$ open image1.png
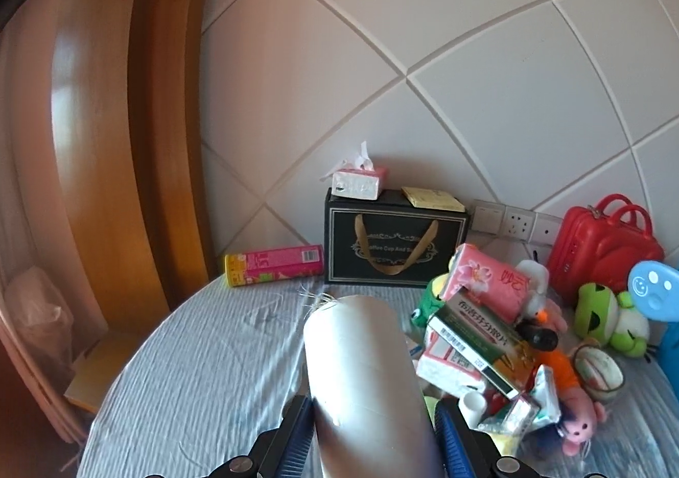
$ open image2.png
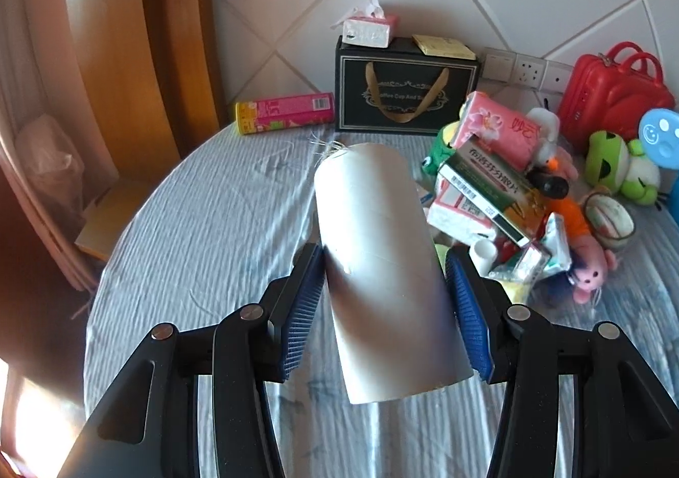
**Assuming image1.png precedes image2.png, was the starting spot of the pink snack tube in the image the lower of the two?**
Yes

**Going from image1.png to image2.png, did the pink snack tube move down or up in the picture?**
Up

